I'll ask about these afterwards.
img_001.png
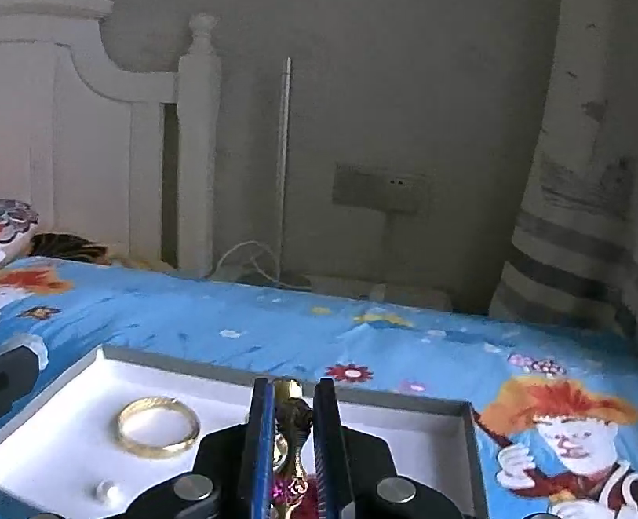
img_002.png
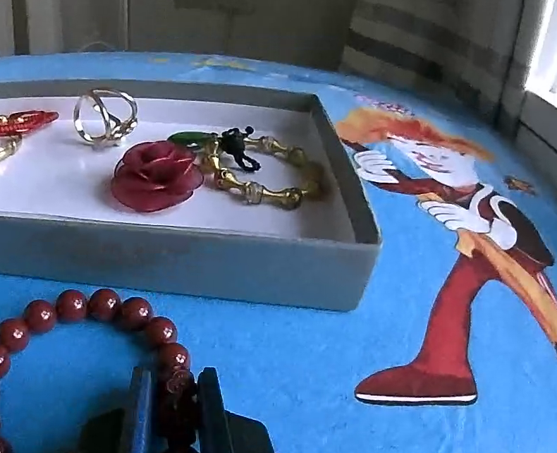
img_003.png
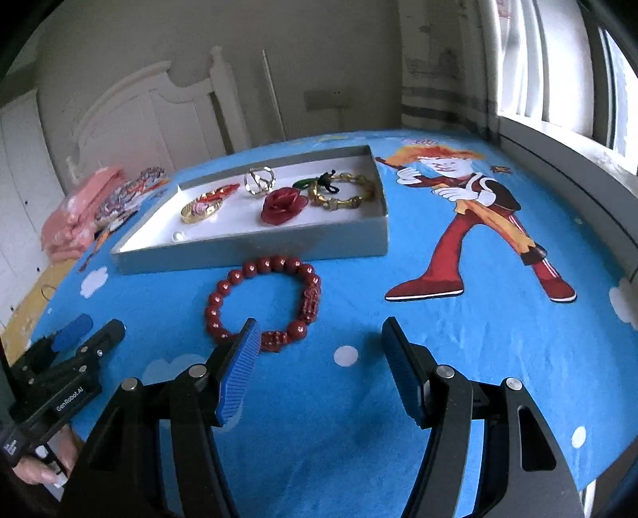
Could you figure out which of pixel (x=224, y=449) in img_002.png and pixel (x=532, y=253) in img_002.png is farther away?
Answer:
pixel (x=532, y=253) in img_002.png
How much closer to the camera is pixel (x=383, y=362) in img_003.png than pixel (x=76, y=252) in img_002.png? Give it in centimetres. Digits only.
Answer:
2.9
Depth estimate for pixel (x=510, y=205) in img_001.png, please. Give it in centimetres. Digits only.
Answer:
97.5
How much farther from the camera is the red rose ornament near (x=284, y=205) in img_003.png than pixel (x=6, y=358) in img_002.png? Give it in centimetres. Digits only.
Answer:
10.2
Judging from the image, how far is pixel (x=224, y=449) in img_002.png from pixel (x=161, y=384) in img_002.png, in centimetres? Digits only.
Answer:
4.3
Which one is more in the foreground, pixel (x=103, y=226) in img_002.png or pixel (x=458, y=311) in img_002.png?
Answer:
pixel (x=103, y=226) in img_002.png
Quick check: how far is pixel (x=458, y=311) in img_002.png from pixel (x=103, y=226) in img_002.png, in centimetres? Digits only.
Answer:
15.4
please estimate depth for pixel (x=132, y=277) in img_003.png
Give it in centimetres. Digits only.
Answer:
22.0
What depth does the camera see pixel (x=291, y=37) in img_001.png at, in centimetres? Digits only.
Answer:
94.8
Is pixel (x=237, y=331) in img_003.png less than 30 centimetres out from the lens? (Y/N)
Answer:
Y
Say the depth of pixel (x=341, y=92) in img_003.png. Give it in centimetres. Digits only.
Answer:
78.6
